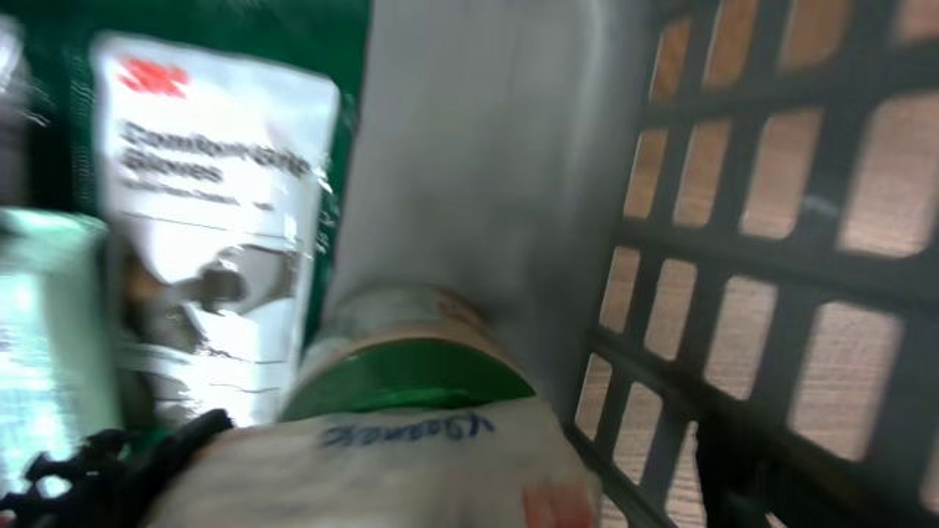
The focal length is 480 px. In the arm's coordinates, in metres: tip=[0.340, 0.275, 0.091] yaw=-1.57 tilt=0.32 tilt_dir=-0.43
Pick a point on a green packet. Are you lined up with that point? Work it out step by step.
Green packet: at (194, 97)
Where the gripper would land: (441, 334)
Offset right in the picture ≈ -0.069 m
Offset up in the picture ≈ 0.072 m
Picture right, in the arm's axes = (cos(yaw), sin(yaw)) = (cos(-1.57), sin(-1.57)) = (0.001, -1.000)
Picture up, in the arm's axes = (-sin(yaw), cos(yaw)) = (1.000, 0.001)
Move = offset right × picture right + offset up × picture up = -0.069 × (0.001, -1.000) + 0.072 × (1.000, 0.001) = (0.072, 0.069) m
Goal = tip + move = (0.340, 0.275) + (0.072, 0.069) = (0.412, 0.344) m
Length of the move = √(0.072² + 0.069²) = 0.100 m
Lined up (within 0.02 m)? 0.100 ≥ 0.02, so no
